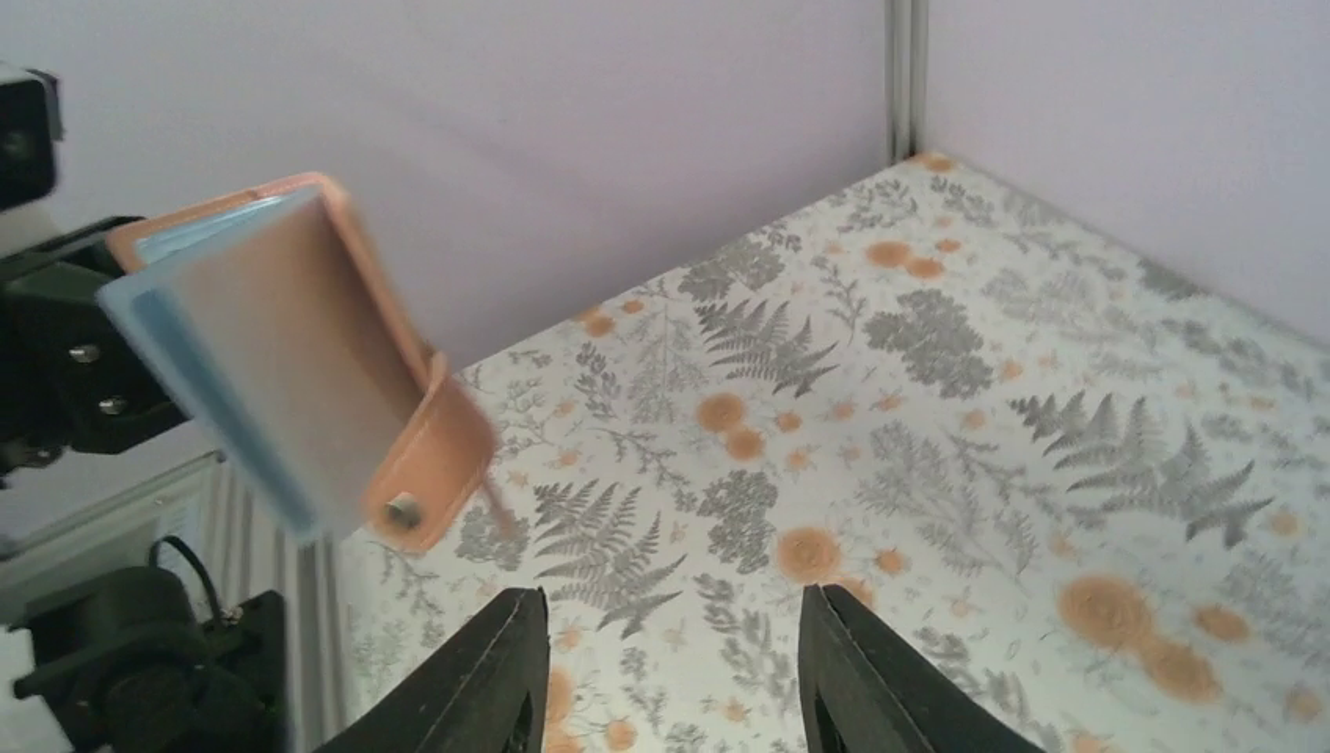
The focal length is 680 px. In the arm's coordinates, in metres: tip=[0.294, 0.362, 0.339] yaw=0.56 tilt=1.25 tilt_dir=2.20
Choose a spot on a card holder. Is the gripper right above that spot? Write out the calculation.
Card holder: pixel (284, 301)
Going straight down, the gripper lands: below the picture
Gap right in the picture ≈ -0.090 m
Gap up in the picture ≈ 0.077 m
Picture right, in the arm's axes = (cos(yaw), sin(yaw)) = (cos(0.56), sin(0.56)) = (0.847, 0.531)
Picture up, in the arm's axes = (-sin(yaw), cos(yaw)) = (-0.531, 0.847)
Move = gap right * picture right + gap up * picture up = -0.090 * (0.847, 0.531) + 0.077 * (-0.531, 0.847) = (-0.117, 0.017) m
Goal = tip + move = (0.294, 0.362) + (-0.117, 0.017) = (0.177, 0.379) m
Length of the move = sqrt((-0.117)^2 + 0.017^2) = 0.118 m
Lined up (within 0.02 m)? 0.118 >= 0.02, so no
